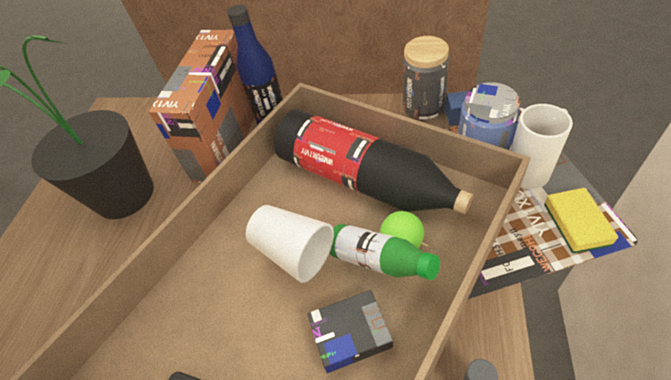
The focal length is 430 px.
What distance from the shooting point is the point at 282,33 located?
1035 millimetres

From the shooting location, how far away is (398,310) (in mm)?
555

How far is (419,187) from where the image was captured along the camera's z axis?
58.3 cm

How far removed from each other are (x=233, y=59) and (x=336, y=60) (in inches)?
16.15

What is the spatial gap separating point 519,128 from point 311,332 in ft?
1.298

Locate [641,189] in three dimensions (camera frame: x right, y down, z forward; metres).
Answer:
(0.650, -0.001, 0.906)

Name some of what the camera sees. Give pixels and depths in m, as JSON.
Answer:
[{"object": "box", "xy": [350, 331], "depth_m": 0.519}, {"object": "mug", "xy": [541, 145], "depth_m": 0.576}, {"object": "bottle", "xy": [382, 252], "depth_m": 0.517}]

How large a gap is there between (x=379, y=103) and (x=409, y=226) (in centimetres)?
32.7

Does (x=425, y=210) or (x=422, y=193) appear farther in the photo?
(x=425, y=210)

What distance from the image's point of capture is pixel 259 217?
1.797 feet

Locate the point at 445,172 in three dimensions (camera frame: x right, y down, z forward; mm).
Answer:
(177, -29, 685)

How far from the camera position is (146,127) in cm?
85.1

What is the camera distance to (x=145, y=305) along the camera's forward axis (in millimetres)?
605

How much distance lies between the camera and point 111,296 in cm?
56.0

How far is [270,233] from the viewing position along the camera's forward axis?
0.531 meters

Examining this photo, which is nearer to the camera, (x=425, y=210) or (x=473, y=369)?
(x=473, y=369)

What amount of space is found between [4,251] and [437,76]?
0.766 metres

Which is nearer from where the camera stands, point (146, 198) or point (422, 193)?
point (422, 193)
